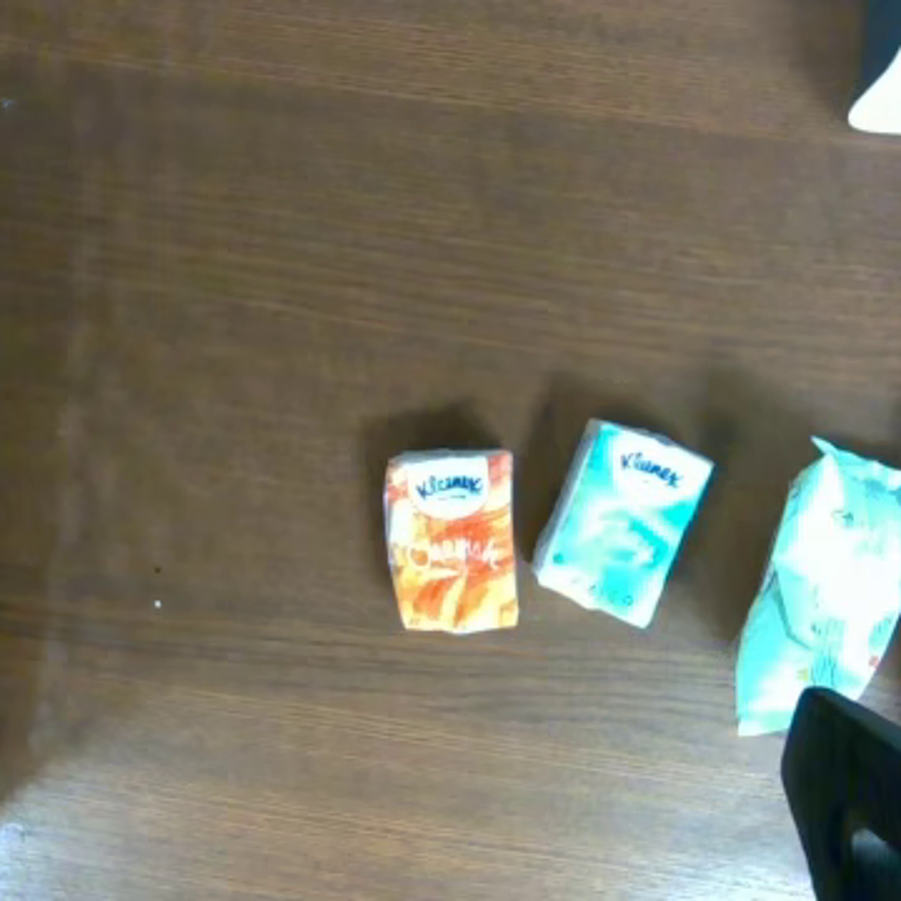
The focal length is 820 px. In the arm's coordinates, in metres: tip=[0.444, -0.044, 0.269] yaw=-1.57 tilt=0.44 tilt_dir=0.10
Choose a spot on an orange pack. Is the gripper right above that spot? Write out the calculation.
Orange pack: pixel (446, 496)
Spot straight below the gripper: (415, 518)
Error right in the image ~ 0.013 m
Error up in the image ~ 0.010 m
Image right, in the arm's axes = (cos(yaw), sin(yaw)) = (cos(-1.57), sin(-1.57)) = (0.001, -1.000)
Image up, in the arm's axes = (-sin(yaw), cos(yaw)) = (1.000, 0.001)
Move = error right * image right + error up * image up = 0.013 * (0.001, -1.000) + 0.010 * (1.000, 0.001) = (0.010, -0.013) m
Goal = tip + move = (0.444, -0.044) + (0.010, -0.013) = (0.454, -0.057) m
Length of the move = sqrt(0.010**2 + (-0.013)**2) = 0.016 m
Lined up (within 0.02 m)? 0.016 < 0.02, so yes
